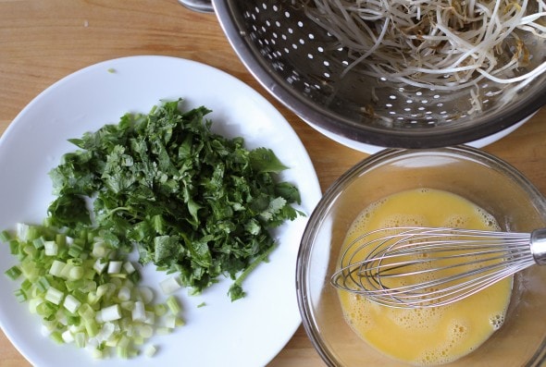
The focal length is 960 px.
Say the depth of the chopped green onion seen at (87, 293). 76.5 centimetres, roughly.
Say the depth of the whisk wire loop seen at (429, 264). 72.0 centimetres, roughly.
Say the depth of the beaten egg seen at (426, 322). 71.8 centimetres, roughly.
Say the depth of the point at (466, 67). 64.7 centimetres, roughly.
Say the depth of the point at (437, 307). 71.8 centimetres, roughly.
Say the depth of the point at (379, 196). 73.6 centimetres, roughly.
